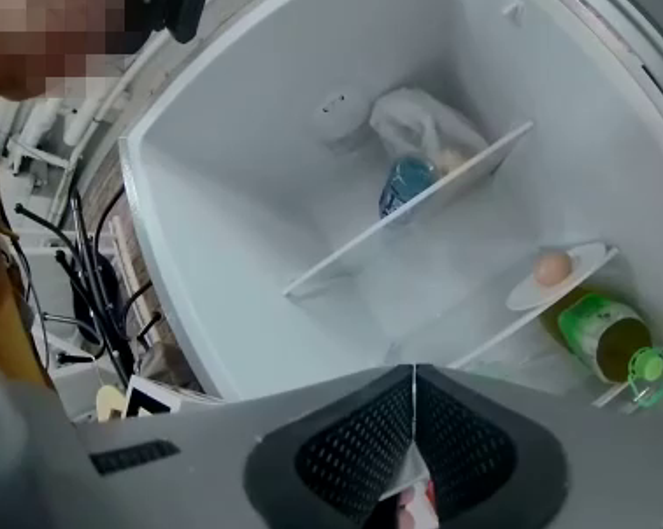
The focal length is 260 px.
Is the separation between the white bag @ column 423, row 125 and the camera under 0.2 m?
no
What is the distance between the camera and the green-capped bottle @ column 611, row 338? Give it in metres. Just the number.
0.198
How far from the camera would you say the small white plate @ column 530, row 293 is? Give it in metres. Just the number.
0.276
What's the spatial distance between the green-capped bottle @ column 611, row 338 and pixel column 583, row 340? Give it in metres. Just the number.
0.039
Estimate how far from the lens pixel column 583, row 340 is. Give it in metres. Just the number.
0.235
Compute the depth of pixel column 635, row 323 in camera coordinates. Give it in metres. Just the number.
0.183
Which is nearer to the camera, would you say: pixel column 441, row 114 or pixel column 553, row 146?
pixel column 553, row 146
